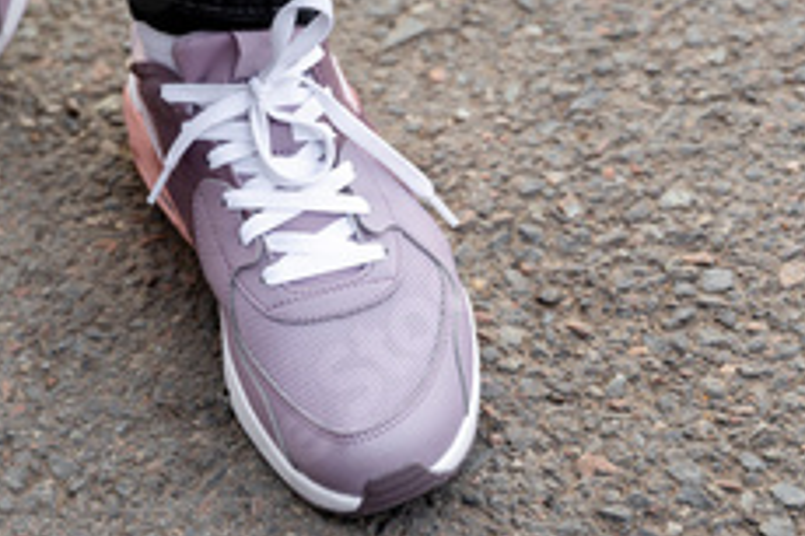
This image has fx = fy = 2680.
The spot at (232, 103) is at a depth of 1003 mm.
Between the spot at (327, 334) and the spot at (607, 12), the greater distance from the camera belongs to the spot at (607, 12).
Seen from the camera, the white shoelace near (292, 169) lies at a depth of 1003 mm.
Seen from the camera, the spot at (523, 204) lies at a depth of 1064 mm.
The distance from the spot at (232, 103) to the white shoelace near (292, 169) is 33 mm.
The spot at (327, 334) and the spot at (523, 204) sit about 126 mm from each other.
